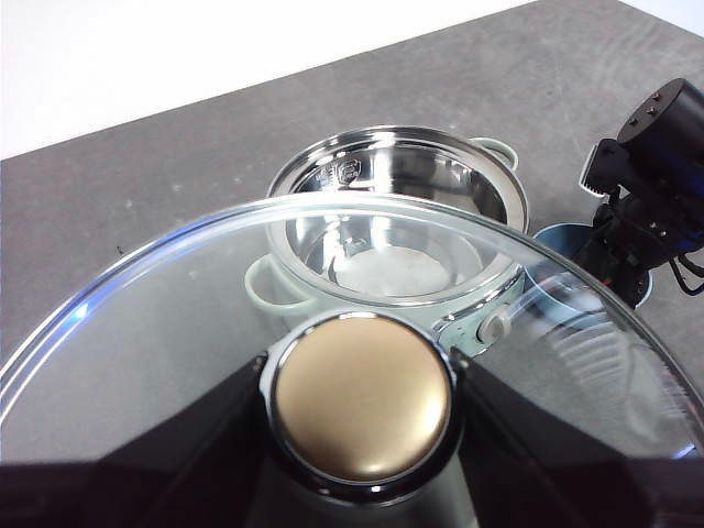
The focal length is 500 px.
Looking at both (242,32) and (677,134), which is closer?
(677,134)

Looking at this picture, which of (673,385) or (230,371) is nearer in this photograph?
(673,385)

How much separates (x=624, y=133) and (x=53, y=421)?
1.394 ft

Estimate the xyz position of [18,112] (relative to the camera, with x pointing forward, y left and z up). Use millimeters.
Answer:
(713, 488, 217)

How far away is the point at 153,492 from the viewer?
0.222ft

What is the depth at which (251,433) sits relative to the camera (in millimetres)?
106

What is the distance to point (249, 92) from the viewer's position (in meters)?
0.844

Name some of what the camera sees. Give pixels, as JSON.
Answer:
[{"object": "open steamer", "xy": [391, 235]}, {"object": "lid", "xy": [166, 331]}]

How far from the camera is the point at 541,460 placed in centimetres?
7.9

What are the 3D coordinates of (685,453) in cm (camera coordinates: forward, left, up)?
(15.2, -9.9, -5.7)

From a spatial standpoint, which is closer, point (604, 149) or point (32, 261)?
point (604, 149)

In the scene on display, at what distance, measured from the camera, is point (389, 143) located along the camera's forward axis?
1.715 feet

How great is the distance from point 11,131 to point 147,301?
2.363 ft

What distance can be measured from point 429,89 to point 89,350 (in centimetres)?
75.2

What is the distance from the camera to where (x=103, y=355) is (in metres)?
0.175

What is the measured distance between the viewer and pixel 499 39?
0.923m

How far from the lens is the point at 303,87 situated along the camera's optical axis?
0.844m

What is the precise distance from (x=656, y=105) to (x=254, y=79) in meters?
0.658
